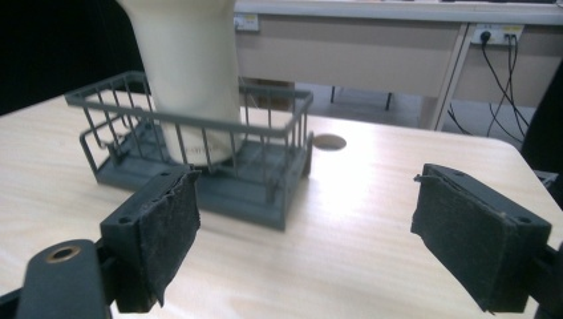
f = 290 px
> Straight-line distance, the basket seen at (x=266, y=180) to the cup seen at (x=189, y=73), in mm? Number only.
118
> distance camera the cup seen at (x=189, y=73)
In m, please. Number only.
0.232
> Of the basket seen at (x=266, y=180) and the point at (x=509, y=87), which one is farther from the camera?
point at (x=509, y=87)
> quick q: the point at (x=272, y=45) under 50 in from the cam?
No.
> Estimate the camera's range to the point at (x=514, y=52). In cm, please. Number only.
123.7
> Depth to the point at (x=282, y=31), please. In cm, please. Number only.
153.9
